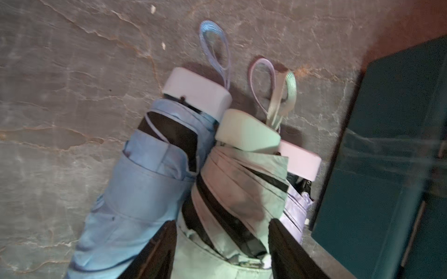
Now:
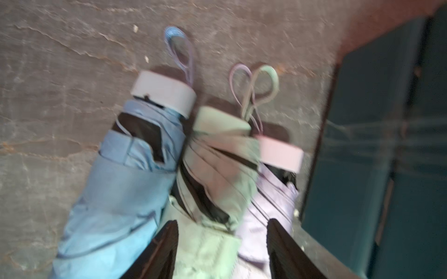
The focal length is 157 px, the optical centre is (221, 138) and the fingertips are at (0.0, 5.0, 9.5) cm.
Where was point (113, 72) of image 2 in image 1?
[124, 57]
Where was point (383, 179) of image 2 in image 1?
[414, 199]
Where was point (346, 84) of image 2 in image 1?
[372, 93]
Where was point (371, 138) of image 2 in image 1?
[400, 154]
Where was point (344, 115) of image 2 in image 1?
[369, 126]
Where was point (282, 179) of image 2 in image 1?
[295, 186]
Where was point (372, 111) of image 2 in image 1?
[403, 126]
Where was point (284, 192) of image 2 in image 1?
[297, 201]
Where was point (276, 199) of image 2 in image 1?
[289, 208]
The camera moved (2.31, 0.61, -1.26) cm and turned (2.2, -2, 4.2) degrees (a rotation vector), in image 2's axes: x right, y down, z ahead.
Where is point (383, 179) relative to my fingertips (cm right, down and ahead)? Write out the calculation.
Same point in image 1: (414, 199)
Lens distortion: small
Corrected for the turn = (414, 199) rotated by (-2.2, 2, -4.2) degrees = (436, 194)
Disparity in x = 436 - 383 = 53 px
Pixels from centre = 436 - 221 = 215 px
Depth = (focal length × move right - pixels from centre × move ahead) / disparity = (157 × 2.31 - 215 × (-1.26)) / 53 = (362.67 - (-270.9)) / 53 = 633.57 / 53 = 12.0 cm
Right of the camera = (x - centre x) × depth / focal length = (383 - 221) × 12.0 / 157 = 12.4 cm
Down from the camera = (y - centre y) × depth / focal length = (179 - 138) × 12.0 / 157 = 3.1 cm
Offset = (right, down, depth) - fingertips = (12.4, 3.1, 12.0) - (0.0, 5.0, 9.5) = (12.4, -1.9, 2.5) cm
Would the fingertips close on that exact spot? no
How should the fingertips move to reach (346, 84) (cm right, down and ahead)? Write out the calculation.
Same point in image 1: (372, 93)
Lens distortion: small
Corrected for the turn = (372, 93) rotated by (-2.2, 2, -4.2) degrees = (377, 87)
Disparity in x = 377 - 346 = 31 px
Pixels from centre = 377 - 221 = 156 px
Depth = (focal length × move right - pixels from centre × move ahead) / disparity = (157 × 2.31 - 156 × (-1.26)) / 31 = (362.67 - (-196.56)) / 31 = 559.23 / 31 = 18.0 cm
Right of the camera ≈ 14.4 cm
Down from the camera ≈ -5.9 cm
Offset = (right, down, depth) - fingertips = (14.4, -5.9, 18.0) - (0.0, 5.0, 9.5) = (14.4, -10.9, 8.5) cm
Would the fingertips close on that exact spot? no
